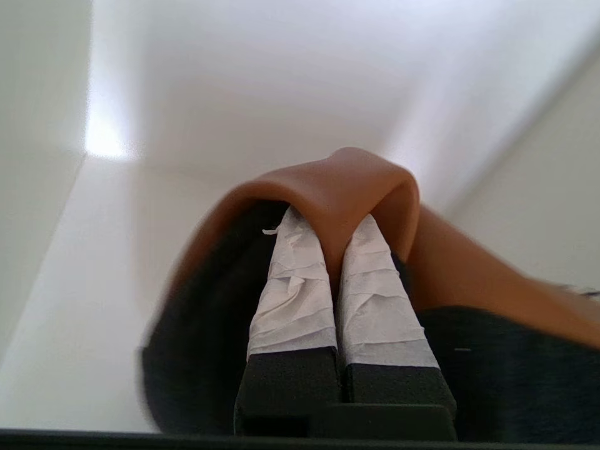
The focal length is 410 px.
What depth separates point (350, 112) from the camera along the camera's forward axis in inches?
28.03

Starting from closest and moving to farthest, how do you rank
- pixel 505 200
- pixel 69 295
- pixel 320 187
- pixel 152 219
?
pixel 320 187 → pixel 69 295 → pixel 152 219 → pixel 505 200

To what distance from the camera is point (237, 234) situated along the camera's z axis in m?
0.125

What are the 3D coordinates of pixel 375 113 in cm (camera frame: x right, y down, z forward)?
(13.2, -19.4, 72.0)

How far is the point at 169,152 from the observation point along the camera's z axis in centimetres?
71.4

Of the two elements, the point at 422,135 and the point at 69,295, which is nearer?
the point at 69,295

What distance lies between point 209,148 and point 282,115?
0.142 m

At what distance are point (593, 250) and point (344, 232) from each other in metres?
0.667

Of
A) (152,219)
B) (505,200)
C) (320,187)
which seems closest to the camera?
(320,187)

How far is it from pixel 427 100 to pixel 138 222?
0.519 m

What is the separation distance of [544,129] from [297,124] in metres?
0.464

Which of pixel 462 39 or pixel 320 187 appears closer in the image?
pixel 320 187

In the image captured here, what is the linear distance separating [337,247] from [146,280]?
48.1cm

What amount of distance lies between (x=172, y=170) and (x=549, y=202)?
66.1cm

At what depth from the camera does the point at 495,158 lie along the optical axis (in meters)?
0.837

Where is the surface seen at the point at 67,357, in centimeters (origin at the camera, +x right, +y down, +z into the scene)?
(-24.1, 13.7, 41.4)

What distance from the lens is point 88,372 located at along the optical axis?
411 millimetres

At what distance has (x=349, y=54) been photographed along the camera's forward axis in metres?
0.636

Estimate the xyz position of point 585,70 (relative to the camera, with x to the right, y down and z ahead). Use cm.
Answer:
(48.5, -26.2, 71.0)

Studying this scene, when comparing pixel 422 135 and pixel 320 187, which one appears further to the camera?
pixel 422 135

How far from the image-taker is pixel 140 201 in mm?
637

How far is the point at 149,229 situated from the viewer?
0.601m

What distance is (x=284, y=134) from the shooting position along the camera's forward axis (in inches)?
28.42
